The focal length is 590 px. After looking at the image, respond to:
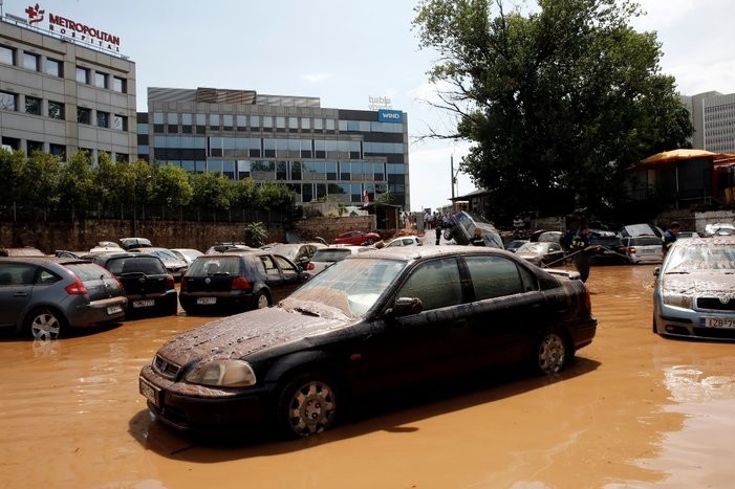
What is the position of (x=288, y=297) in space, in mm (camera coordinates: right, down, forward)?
(-823, 561, 6245)

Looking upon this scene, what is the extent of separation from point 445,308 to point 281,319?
153 centimetres

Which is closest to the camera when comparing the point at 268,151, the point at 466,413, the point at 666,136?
the point at 466,413

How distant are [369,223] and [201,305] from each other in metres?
39.9

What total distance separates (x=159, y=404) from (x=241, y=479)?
44.9 inches

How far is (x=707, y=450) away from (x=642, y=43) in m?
38.6

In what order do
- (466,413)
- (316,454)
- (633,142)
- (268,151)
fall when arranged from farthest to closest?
(268,151), (633,142), (466,413), (316,454)

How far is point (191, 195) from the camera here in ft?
146

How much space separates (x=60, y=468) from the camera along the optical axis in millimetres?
4190

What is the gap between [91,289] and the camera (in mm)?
10263

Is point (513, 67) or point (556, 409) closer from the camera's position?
point (556, 409)

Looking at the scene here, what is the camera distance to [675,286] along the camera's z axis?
8.44 metres

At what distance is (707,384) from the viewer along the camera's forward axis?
6.07 metres

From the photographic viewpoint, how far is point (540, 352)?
20.9ft

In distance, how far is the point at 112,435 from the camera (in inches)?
193

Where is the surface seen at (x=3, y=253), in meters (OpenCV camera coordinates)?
(-10.27, 0.27, 16.97)

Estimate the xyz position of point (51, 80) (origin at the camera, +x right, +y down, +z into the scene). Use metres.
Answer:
(-25.06, -13.07, 47.77)

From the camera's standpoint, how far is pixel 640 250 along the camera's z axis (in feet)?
84.5

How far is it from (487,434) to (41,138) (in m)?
50.6

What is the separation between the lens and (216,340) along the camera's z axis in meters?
4.98

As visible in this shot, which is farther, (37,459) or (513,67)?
(513,67)

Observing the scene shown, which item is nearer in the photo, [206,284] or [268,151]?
[206,284]

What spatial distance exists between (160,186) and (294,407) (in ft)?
134
